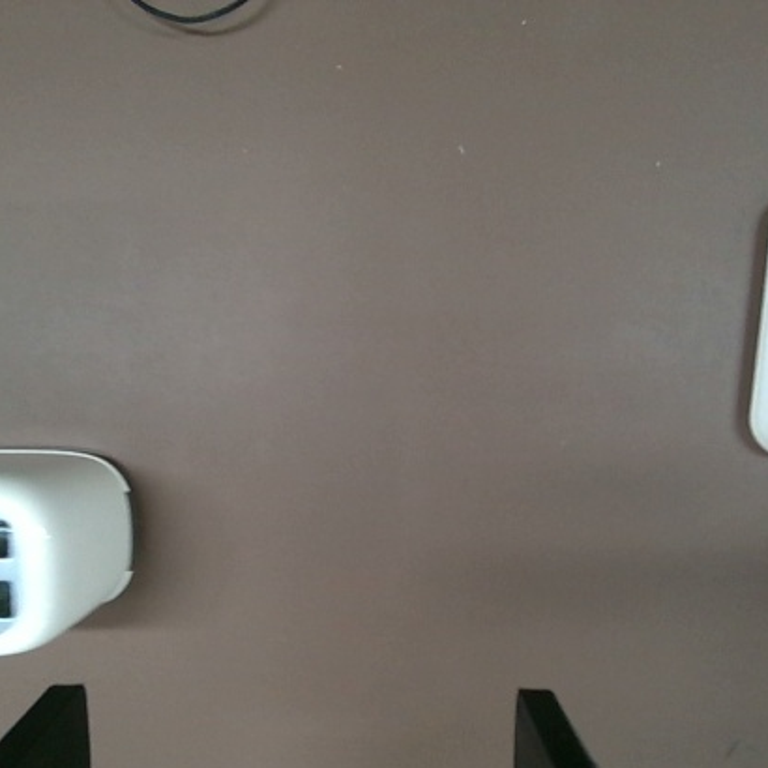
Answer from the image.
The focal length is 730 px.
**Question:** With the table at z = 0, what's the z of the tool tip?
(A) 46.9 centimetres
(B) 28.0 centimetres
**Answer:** (A) 46.9 centimetres

